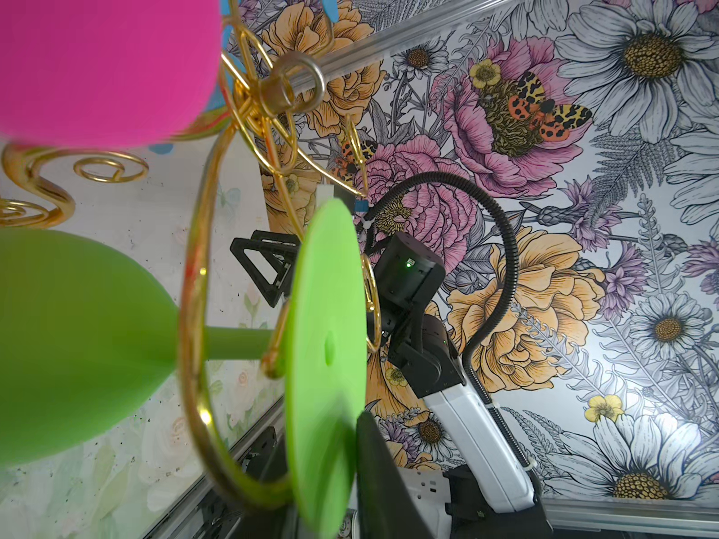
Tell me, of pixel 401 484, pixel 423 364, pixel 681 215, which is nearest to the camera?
pixel 401 484

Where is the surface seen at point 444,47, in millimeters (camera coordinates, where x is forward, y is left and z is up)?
(698, -189, 474)

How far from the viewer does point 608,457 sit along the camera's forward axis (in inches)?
27.41

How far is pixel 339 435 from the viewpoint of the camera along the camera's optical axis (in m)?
0.079

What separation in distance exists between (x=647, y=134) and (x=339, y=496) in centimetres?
84.2

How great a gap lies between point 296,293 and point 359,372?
59mm

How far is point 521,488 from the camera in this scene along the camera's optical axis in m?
0.393

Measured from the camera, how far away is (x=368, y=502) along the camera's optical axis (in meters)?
0.067

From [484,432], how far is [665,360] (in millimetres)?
526

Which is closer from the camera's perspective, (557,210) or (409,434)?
(557,210)

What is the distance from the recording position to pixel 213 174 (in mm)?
78

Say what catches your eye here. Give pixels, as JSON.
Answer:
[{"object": "disc", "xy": [327, 349]}, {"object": "stem", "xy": [233, 342]}]

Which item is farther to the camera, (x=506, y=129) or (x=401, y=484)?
(x=506, y=129)

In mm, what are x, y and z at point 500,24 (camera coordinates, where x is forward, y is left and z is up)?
(670, -301, 494)

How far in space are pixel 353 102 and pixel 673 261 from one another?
733mm

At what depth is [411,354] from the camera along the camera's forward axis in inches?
13.72

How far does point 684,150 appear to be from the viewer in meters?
0.625

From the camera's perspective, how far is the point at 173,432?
40.1 cm
